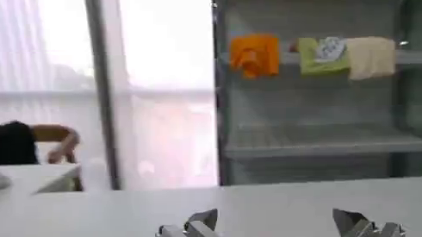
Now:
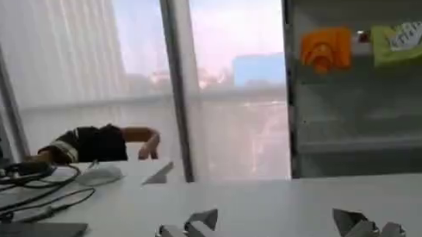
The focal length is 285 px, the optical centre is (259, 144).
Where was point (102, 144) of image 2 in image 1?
[6, 143]
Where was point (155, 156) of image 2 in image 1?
[70, 159]
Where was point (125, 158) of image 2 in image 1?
[32, 160]
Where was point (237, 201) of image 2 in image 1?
[140, 212]
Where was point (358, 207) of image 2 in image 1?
[263, 217]
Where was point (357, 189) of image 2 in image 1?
[267, 197]
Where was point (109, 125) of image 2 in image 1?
[15, 122]
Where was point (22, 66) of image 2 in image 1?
out of view
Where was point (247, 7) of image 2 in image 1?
[181, 5]
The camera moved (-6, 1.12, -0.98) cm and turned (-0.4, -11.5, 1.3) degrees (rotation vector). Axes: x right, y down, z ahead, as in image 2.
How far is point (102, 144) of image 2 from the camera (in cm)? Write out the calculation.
In image 1: (6, 143)
Lens distortion: small
With the camera's turn undone = (6, 143) rotated by (0.4, 11.5, -1.3) degrees = (94, 146)
Shift in x = 94 - 102 = -8 px, too small to triangulate
Depth by eye ~ 163.5 cm
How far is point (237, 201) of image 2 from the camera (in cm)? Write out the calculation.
In image 1: (140, 212)
Lens distortion: small
With the camera's turn undone = (140, 212) rotated by (0.4, 11.5, -1.3) degrees = (204, 208)
Shift in x = 204 - 237 = -33 px
Pixels from centre = 204 - 259 = -55 px
Depth = (focal length * move right - pixels from centre * move ahead) / shift = (285 * (-6) - (-55) * (-0.98)) / (-33) = (-1710 - 53.9) / (-33) = -1763.9 / (-33) = 53.5 cm
